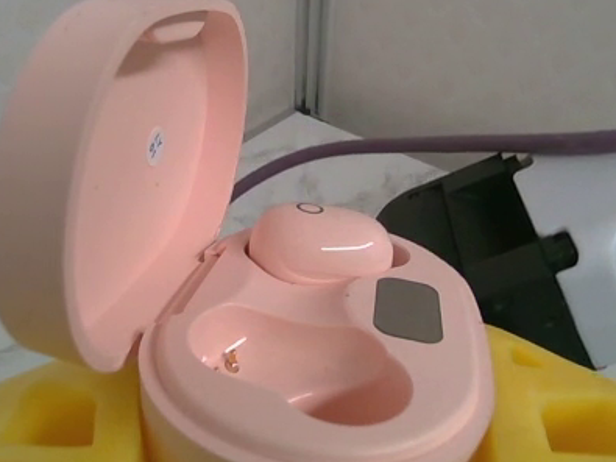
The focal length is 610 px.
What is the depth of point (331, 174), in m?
0.768
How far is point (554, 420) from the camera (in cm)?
7.0
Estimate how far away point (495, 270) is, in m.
0.185
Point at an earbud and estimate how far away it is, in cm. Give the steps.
Location: (308, 244)
Opposite edges: (250, 243), (390, 243)
Apparent span = 390 − 250 = 140 px
True span ≈ 2.2 cm
Distance = focal length × true span / apparent span = 610 × 2.2 / 140 = 9.6 cm
